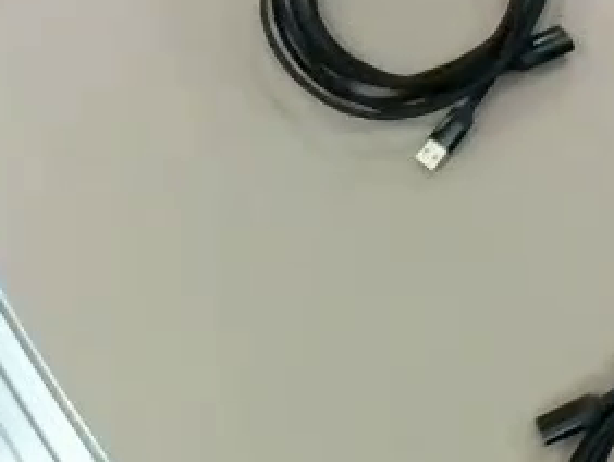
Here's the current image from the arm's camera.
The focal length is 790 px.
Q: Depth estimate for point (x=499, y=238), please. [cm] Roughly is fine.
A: around 39 centimeters
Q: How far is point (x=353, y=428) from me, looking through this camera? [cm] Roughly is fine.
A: around 39 centimeters
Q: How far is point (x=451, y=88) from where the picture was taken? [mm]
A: around 400 millimeters
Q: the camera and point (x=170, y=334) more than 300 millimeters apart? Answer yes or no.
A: yes
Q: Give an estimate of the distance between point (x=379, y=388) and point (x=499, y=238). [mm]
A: around 98 millimeters
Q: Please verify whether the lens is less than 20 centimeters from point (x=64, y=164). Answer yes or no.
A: no
